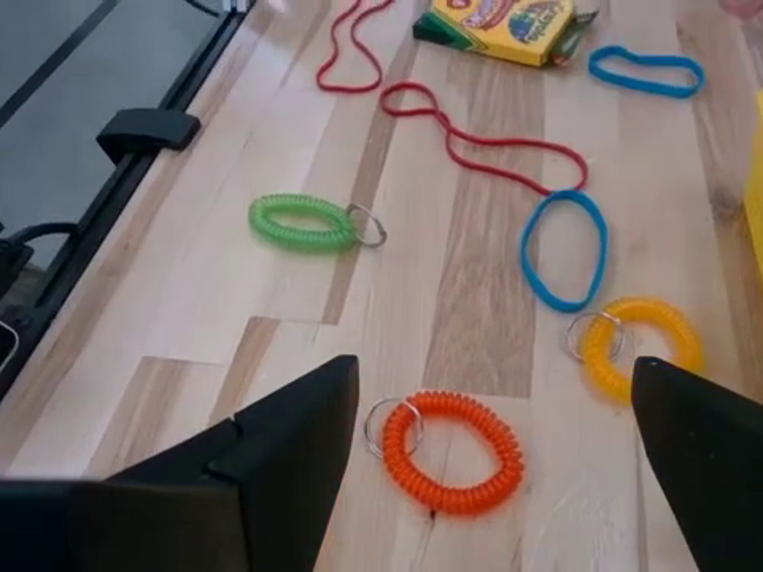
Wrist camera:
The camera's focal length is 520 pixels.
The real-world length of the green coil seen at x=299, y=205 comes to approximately 2.1 inches.
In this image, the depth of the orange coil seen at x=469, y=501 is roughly 7.4 inches.
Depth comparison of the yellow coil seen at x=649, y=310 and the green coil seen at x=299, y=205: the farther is the green coil.
